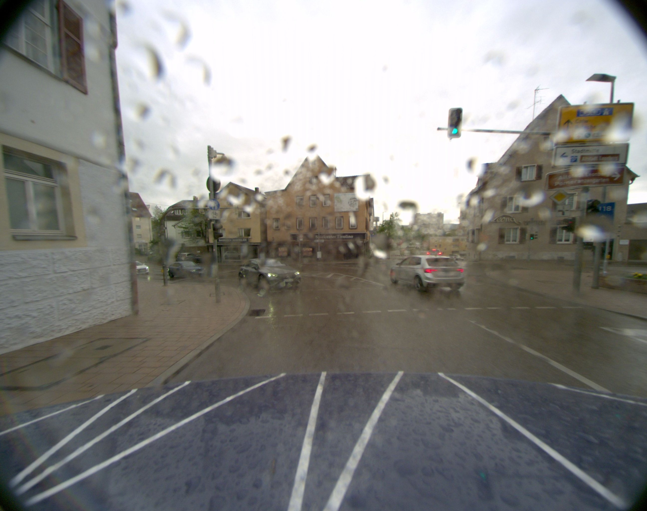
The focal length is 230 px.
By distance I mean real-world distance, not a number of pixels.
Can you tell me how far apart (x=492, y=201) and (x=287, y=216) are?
2386cm

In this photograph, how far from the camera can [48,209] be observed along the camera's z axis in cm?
435

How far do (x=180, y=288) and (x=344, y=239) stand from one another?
63.6ft

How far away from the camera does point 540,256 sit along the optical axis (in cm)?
2314

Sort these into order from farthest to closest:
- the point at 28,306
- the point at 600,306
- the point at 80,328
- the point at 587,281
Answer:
the point at 587,281 > the point at 600,306 > the point at 80,328 > the point at 28,306

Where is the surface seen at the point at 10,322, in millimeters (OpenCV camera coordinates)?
(-5049, 1043, 3655)

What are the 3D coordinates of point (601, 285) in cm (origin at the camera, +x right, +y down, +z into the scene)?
(1135, 114, 932)

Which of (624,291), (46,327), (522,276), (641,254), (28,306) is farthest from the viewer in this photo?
(641,254)

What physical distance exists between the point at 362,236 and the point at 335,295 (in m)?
20.5

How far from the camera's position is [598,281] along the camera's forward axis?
943 cm

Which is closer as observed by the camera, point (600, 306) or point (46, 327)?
point (46, 327)

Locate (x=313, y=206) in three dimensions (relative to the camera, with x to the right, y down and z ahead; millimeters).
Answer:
(-1428, -6799, 30124)

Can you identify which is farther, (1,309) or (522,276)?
(522,276)

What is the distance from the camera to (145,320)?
599 centimetres

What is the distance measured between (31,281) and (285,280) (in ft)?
24.3

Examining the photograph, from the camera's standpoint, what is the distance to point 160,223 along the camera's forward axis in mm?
14772

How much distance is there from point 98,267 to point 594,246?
3432cm

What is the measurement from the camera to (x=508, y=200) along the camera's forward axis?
77.5 ft

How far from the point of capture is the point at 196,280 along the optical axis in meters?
18.8

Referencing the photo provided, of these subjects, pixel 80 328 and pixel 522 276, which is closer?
pixel 80 328

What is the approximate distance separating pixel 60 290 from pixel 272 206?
2812 centimetres

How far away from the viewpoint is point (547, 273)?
1469 centimetres

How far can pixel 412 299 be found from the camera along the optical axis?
26.7 feet
